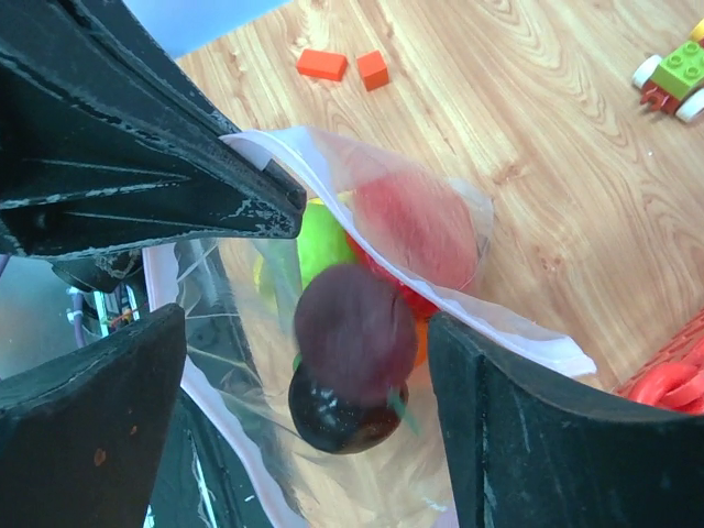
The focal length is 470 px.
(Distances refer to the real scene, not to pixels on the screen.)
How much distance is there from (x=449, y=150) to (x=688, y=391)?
0.34 metres

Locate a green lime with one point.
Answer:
(320, 248)

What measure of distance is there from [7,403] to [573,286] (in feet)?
1.33

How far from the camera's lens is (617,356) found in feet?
1.24

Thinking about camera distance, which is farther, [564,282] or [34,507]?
[564,282]

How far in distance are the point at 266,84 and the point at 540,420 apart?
1.699 ft

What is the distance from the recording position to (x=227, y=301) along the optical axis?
0.44m

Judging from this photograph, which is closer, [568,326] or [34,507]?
[34,507]

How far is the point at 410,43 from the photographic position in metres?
0.50

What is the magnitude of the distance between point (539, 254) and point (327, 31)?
0.34 metres

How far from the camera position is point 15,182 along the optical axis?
11.2cm

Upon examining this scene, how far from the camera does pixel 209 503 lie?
396mm

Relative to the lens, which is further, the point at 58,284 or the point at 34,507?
the point at 58,284

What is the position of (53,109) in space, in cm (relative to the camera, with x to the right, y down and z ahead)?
(-6.7, -3.5, 10.1)

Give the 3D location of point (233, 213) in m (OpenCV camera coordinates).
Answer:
(-0.035, -0.015, 0.137)

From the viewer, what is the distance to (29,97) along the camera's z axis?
9.8cm

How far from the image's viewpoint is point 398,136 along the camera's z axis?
1.547 feet

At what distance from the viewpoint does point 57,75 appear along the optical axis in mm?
87
